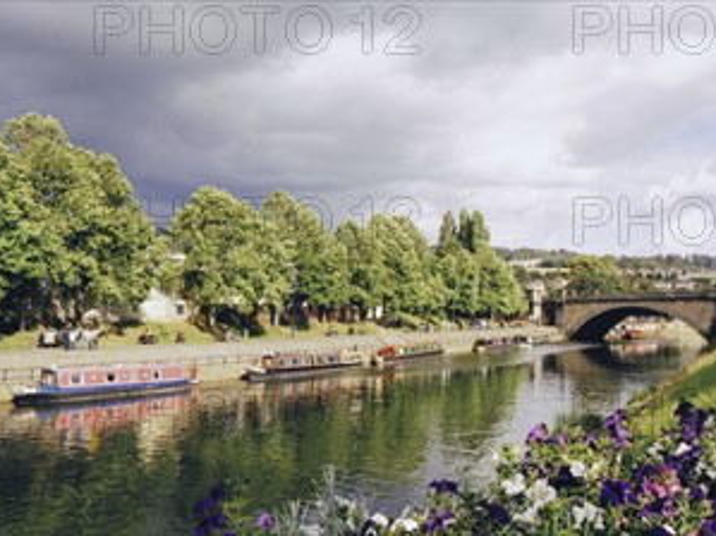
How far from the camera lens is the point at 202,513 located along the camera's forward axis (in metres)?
8.95

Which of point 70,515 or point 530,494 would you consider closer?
point 530,494

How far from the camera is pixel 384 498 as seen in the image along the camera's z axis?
102ft

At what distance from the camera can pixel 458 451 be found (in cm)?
4131

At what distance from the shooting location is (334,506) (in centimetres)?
982

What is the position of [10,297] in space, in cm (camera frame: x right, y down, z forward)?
(-2699, 233, 6729)

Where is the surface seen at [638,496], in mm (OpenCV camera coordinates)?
(2874, 2351, 9128)

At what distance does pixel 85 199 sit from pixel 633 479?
6754cm

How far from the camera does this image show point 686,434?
474 inches

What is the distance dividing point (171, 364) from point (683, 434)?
56.2 meters

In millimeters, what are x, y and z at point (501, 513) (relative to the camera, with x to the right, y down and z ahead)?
(1461, 2506, 9017)

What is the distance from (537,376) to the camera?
7973cm

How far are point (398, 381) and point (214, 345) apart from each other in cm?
1759

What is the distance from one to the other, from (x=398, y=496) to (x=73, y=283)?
45.6m

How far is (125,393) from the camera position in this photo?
58.0 m

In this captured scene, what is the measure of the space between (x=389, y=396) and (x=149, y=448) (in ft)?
83.6

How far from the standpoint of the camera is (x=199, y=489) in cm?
3247

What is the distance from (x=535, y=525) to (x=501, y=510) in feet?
1.18

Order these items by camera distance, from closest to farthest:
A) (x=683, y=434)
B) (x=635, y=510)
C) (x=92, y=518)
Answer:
(x=635, y=510), (x=683, y=434), (x=92, y=518)

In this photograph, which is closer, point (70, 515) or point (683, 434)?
point (683, 434)

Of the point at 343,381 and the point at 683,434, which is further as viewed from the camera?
the point at 343,381

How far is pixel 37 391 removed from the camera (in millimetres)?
53070

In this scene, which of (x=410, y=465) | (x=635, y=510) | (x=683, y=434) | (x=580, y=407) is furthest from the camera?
(x=580, y=407)
